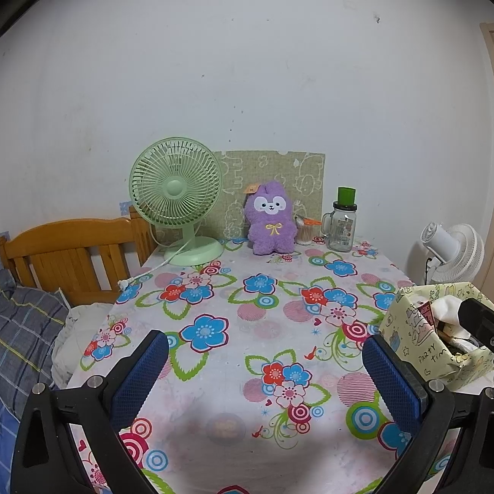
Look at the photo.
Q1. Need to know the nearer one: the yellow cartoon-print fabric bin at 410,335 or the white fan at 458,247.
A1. the yellow cartoon-print fabric bin

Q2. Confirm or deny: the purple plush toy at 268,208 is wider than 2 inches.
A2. yep

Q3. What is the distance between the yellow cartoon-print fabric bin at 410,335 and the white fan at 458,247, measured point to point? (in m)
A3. 0.690 meters

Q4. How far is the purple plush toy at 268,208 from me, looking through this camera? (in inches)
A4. 25.2 inches

